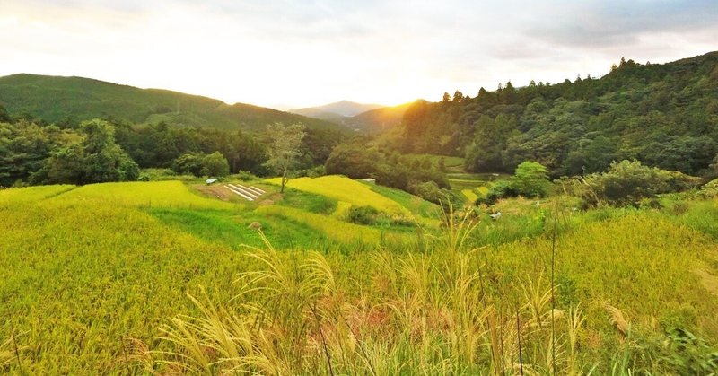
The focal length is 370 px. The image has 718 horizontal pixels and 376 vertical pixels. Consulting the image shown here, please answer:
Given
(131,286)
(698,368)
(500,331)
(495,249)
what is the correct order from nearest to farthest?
(500,331), (698,368), (131,286), (495,249)

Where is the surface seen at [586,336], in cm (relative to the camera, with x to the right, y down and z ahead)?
(258, 168, 423)

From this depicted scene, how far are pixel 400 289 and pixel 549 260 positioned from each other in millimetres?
3487

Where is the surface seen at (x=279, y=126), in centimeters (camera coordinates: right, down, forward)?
(-707, -551, 3325)

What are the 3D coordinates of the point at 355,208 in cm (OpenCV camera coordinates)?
(-20, 131, 2369)

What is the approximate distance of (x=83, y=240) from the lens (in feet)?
25.7

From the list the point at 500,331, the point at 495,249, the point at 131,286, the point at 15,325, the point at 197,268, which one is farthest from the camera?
the point at 495,249

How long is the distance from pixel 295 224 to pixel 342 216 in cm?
945

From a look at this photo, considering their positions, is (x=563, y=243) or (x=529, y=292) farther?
(x=563, y=243)

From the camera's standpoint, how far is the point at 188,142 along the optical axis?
63.7m

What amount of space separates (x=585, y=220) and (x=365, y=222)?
42.4 ft

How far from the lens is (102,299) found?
16.9 feet

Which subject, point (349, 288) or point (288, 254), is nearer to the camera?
point (349, 288)

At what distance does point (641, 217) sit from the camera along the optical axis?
10.6 meters

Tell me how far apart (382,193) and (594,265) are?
33.4m

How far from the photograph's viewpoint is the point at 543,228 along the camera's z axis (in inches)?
386

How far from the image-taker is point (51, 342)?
3.99 m

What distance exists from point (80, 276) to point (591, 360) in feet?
22.9

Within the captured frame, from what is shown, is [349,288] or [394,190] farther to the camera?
[394,190]

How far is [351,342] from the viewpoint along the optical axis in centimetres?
278

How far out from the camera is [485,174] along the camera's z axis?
252ft

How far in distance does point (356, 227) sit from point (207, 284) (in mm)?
9217

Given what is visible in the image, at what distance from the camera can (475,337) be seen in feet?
8.66
